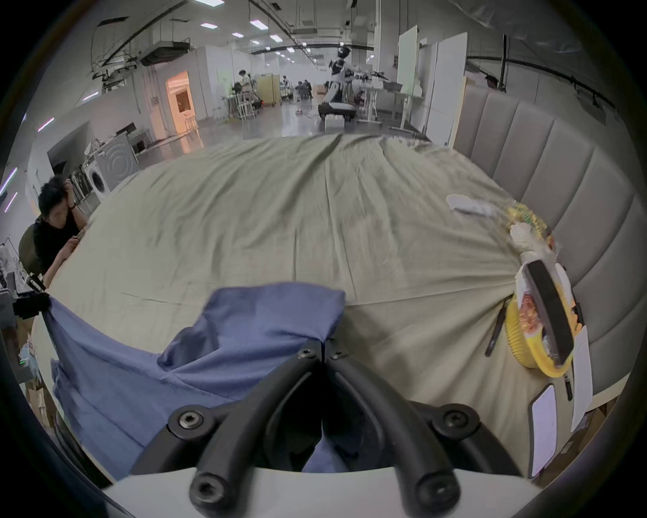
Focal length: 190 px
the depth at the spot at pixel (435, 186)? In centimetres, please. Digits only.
40.6
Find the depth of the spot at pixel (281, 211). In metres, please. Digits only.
0.339
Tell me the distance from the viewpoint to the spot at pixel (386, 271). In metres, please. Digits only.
0.256
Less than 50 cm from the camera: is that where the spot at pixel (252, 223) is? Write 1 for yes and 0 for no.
1
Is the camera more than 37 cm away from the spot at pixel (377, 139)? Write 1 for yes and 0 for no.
1
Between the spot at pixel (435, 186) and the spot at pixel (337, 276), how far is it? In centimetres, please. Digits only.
36.6
